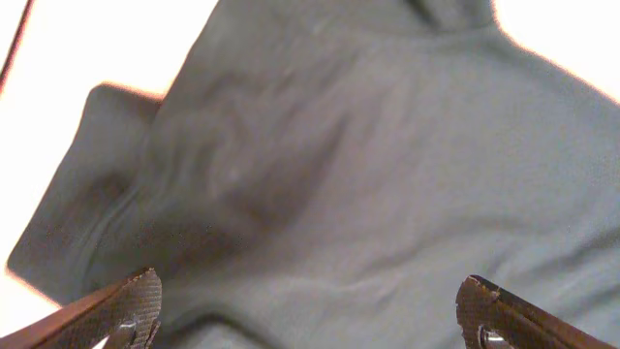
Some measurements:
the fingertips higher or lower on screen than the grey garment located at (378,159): lower
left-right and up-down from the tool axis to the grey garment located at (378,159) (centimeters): 5.4 right and 2.8 down
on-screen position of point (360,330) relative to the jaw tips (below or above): below
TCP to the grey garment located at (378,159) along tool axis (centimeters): 16.3
